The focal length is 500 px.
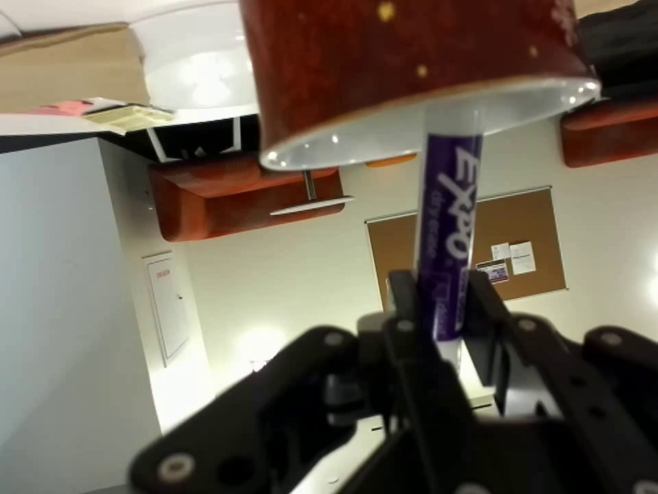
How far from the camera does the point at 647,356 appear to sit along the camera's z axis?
0.111 m

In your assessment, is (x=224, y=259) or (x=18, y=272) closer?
(x=18, y=272)

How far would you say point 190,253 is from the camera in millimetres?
4669

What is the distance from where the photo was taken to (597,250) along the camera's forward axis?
4732mm

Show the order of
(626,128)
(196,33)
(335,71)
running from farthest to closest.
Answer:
(626,128) → (196,33) → (335,71)

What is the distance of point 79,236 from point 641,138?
4682mm

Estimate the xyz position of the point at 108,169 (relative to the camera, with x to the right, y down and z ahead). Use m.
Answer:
(-1.422, -0.499, 3.299)

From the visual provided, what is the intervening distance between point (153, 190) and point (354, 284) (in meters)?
1.989

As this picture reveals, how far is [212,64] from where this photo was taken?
31.1 cm

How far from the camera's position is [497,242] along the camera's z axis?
15.524ft

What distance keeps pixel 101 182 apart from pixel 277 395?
346.6cm

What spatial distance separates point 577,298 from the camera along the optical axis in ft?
15.620

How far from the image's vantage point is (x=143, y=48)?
0.891 ft

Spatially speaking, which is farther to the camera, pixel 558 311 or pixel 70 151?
pixel 558 311

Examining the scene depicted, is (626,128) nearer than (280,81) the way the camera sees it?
No

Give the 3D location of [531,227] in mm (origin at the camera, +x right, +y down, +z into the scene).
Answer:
(1924, -186, 4721)

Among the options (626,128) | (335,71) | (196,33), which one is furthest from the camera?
(626,128)

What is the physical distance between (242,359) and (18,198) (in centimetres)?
232.0

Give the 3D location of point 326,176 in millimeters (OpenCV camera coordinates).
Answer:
(-19, -630, 4512)

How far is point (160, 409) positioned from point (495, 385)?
3.563 meters

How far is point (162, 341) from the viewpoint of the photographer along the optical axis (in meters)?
3.633

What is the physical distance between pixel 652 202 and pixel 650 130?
68.8 cm

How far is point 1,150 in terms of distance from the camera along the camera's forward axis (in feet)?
10.454
